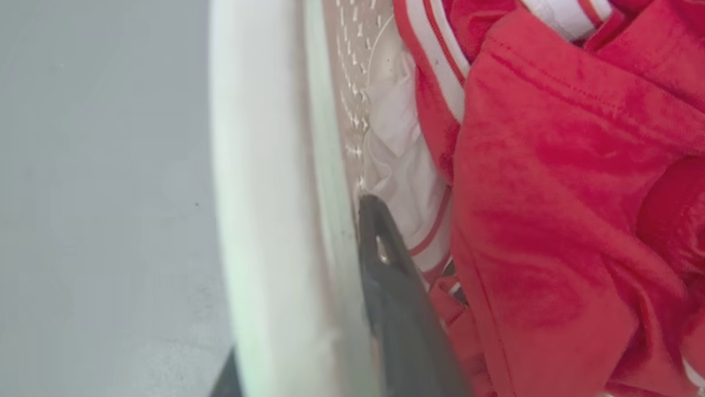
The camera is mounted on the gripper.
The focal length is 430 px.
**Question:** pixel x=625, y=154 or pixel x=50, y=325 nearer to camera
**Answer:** pixel x=625, y=154

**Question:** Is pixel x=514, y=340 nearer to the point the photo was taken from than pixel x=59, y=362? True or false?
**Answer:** True.

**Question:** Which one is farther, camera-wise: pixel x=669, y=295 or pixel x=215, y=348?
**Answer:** pixel x=215, y=348

